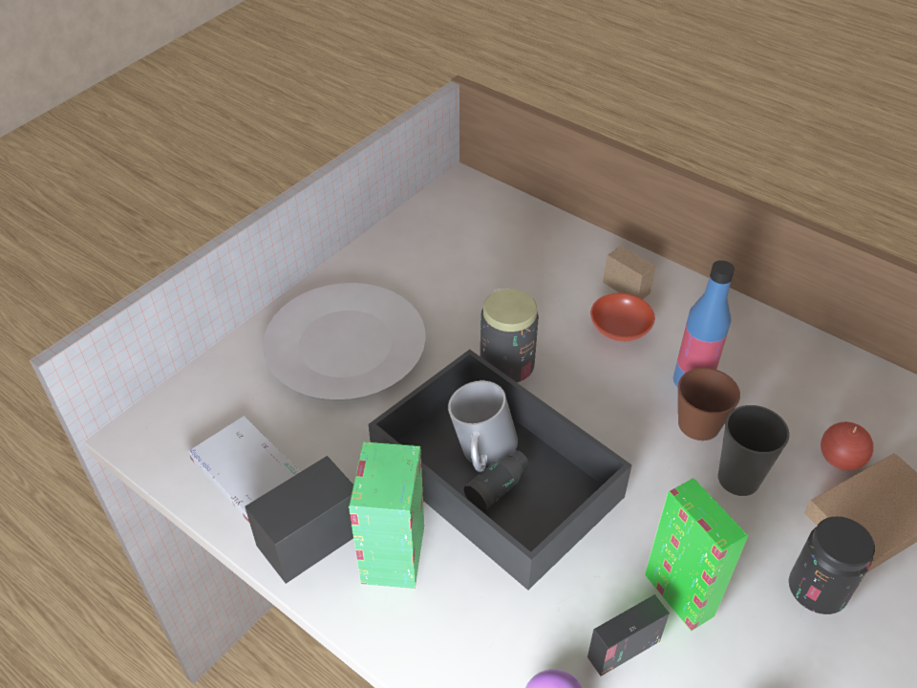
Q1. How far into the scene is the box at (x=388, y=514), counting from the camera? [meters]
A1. approx. 1.07 m

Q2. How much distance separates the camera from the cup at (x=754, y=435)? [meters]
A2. approx. 1.28 m

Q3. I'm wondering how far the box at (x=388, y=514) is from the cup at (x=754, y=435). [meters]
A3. approx. 0.54 m

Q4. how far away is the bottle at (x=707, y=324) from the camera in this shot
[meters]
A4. approx. 1.31 m

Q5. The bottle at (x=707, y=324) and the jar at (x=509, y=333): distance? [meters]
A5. approx. 0.28 m

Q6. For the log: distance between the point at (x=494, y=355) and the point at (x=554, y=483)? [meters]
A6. approx. 0.21 m

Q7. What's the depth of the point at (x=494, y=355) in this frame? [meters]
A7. approx. 1.38 m

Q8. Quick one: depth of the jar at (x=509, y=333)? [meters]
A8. approx. 1.34 m

